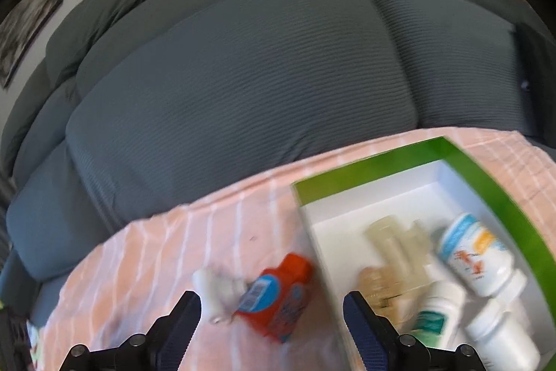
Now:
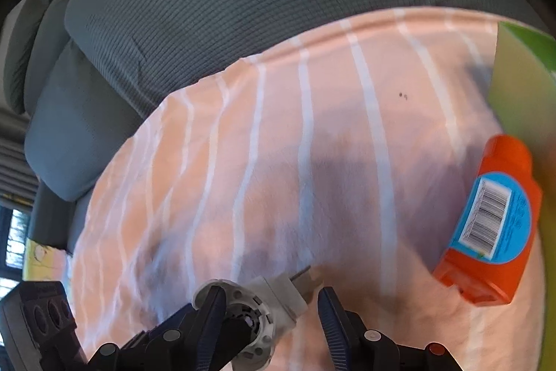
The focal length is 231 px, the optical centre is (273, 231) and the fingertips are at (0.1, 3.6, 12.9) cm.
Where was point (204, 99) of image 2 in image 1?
[154, 231]
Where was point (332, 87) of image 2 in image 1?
[222, 233]
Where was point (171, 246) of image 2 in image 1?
[128, 326]
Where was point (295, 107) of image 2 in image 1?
[203, 244]
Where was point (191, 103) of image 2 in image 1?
[146, 232]
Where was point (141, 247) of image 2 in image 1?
[107, 325]
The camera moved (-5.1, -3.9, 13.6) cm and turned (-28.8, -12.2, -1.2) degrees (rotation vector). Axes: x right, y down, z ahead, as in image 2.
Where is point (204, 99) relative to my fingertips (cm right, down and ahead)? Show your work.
Same point in image 1: (154, 231)
Lens distortion: too large to triangulate
Estimated depth ≈ 24.5 cm
Right of the camera ≈ -8.5 cm
Down from the camera ≈ -16.6 cm
From the fingertips = (right, down, depth) - fingertips = (-8.5, -16.6, 24.5) - (0.1, 3.6, 12.9) = (-8.6, -20.2, 11.6) cm
Between the fingers? no
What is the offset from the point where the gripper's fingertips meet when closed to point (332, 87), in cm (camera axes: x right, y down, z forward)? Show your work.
Same point in image 1: (222, 233)
Lens distortion: too large to triangulate
Estimated depth ≈ 15.4 cm
Right of the camera ≈ 4.8 cm
Down from the camera ≈ -11.5 cm
From the fingertips = (right, down, depth) - fingertips = (4.8, -11.5, 15.4) - (0.1, 3.6, 12.9) = (4.7, -15.1, 2.5) cm
Between the fingers? no
